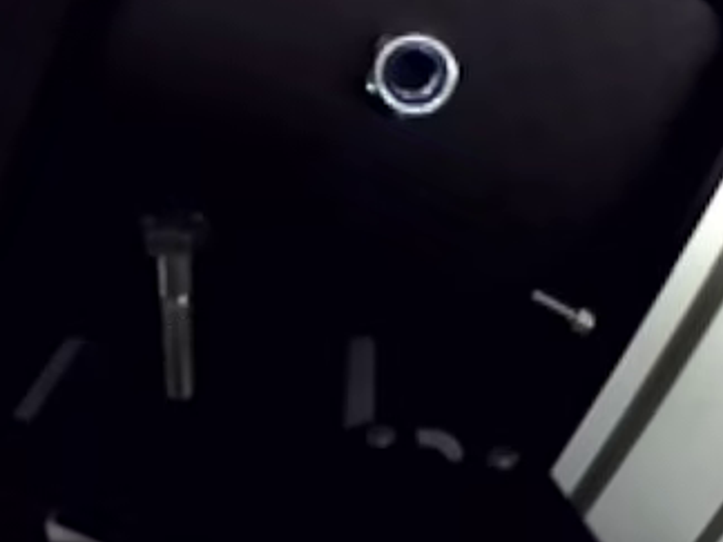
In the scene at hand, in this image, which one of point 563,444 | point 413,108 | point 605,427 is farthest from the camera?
point 605,427

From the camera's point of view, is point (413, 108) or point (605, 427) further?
point (605, 427)

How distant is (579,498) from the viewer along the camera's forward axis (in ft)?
0.791

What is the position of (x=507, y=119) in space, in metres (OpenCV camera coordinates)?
(0.034, -0.035, 0.196)

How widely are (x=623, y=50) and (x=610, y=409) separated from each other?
98 millimetres

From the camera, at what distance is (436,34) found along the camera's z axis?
7.45 inches

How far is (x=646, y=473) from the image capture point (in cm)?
23.6

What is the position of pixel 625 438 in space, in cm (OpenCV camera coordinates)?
(7.6, 4.8, 23.5)

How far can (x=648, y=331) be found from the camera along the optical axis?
220 mm

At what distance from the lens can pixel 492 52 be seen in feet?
0.626

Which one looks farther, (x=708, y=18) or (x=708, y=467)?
(x=708, y=467)

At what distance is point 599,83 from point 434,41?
44 millimetres

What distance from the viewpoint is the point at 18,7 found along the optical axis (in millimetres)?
1095

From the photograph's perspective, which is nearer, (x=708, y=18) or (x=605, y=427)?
(x=708, y=18)

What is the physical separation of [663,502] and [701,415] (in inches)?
1.21

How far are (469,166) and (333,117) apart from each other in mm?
34

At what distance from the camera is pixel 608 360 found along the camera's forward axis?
0.661 feet

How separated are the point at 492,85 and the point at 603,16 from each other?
0.032 metres

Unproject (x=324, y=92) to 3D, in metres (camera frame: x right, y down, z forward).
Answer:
(-0.008, -0.041, 0.193)

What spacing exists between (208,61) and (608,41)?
0.305 ft

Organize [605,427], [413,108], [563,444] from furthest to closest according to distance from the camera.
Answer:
[605,427] > [563,444] > [413,108]

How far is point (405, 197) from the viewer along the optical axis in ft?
0.663

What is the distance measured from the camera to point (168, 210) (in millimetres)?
198
